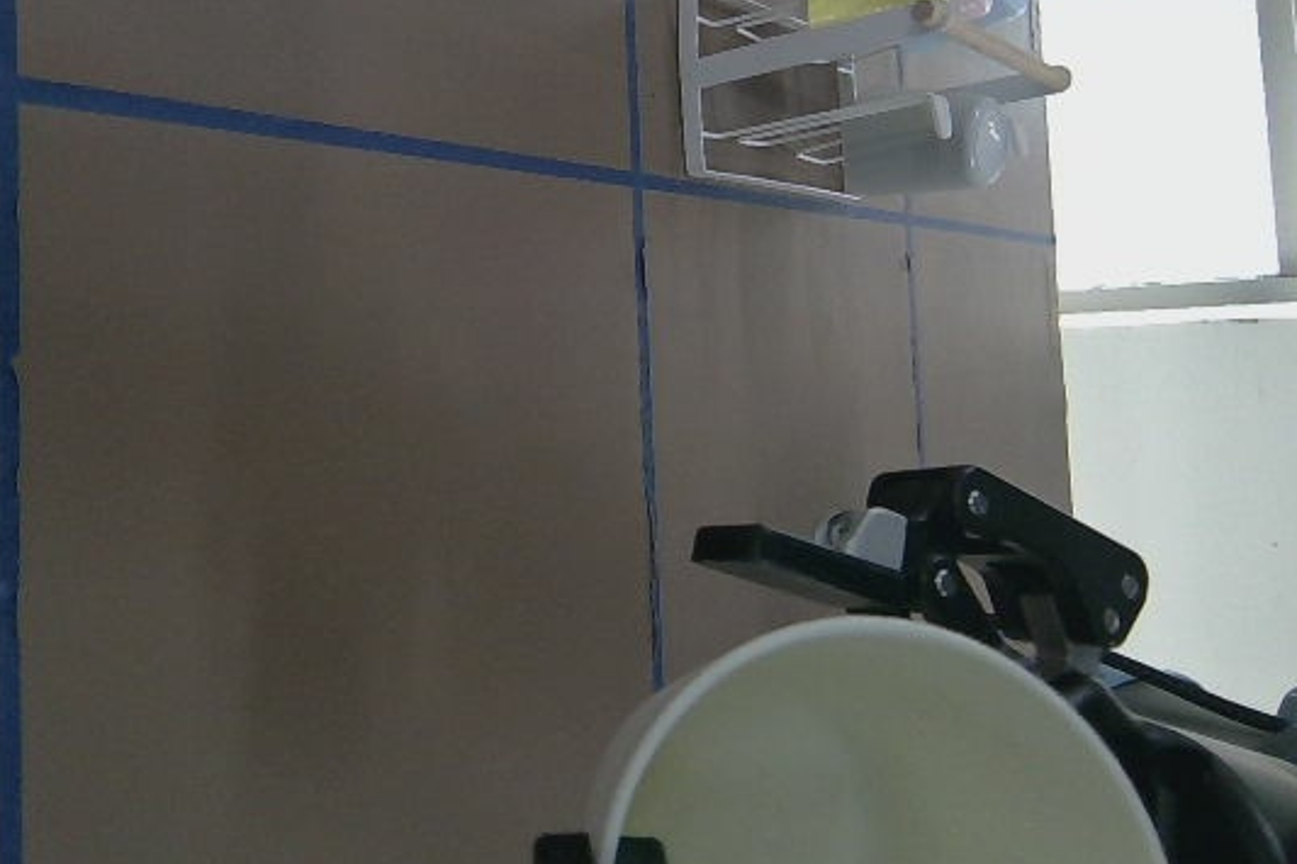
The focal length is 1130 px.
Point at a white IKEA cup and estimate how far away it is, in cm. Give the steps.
Position in the image: (855, 743)
Edge pixels: (611, 743), (1101, 743)
Size in the image = 1101 - 611 = 490 px
Actual size ≈ 9.6 cm
Depth = focal length · actual size / size in the image = 1130 · 9.6 / 490 = 22.1 cm
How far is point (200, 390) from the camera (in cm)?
47.3
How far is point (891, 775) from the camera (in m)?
0.24
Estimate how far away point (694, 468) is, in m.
0.74
